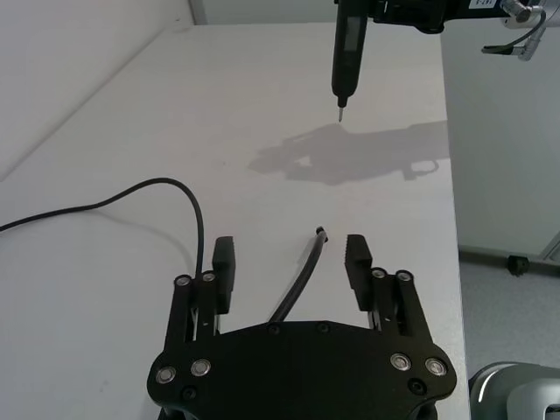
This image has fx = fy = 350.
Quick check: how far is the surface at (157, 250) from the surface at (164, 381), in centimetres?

23.5 centimetres.

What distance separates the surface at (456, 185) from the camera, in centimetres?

93.6 centimetres.

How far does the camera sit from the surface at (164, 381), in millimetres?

96 millimetres.

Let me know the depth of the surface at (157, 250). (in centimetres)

31.7 centimetres.

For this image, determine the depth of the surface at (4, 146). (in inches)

16.4 inches.

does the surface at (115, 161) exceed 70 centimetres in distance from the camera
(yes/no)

No.

